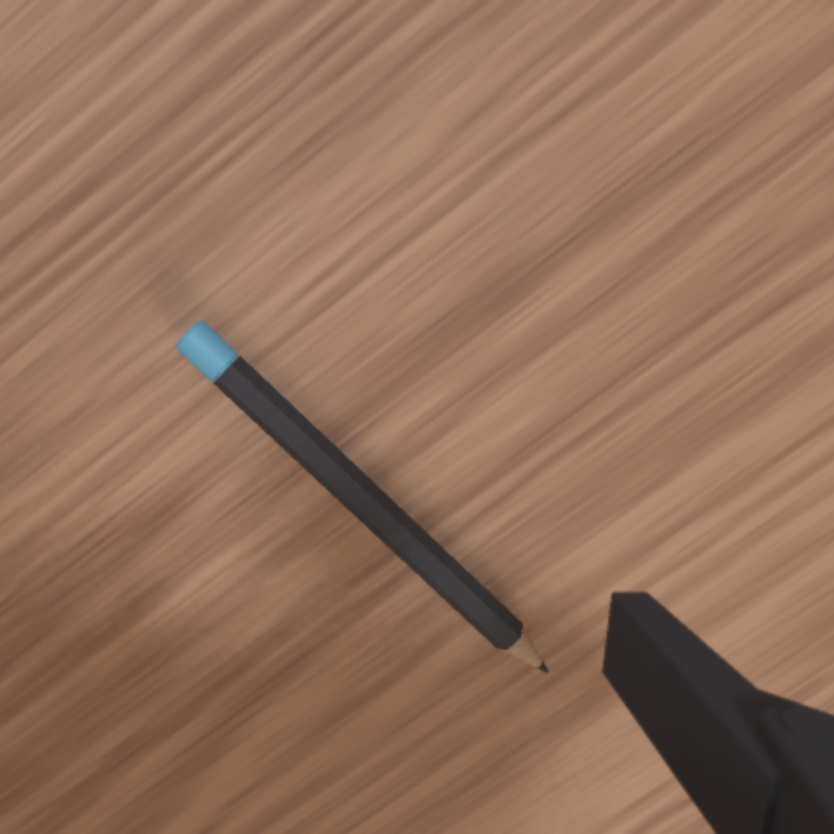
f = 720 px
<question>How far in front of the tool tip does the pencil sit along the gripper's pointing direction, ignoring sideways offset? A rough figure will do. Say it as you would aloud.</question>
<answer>Nine centimetres</answer>
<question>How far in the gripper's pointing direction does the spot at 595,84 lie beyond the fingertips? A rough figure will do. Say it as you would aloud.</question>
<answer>Eleven centimetres</answer>
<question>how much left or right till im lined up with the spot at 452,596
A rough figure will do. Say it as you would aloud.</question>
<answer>Four centimetres to the right</answer>
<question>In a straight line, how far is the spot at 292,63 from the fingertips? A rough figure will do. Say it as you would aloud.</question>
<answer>Fifteen centimetres</answer>
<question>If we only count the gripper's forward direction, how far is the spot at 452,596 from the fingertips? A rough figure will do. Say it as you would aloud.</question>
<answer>Nine centimetres</answer>
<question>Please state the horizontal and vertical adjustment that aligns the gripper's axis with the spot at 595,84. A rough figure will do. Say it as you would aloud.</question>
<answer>Eight centimetres to the right, ten centimetres up</answer>
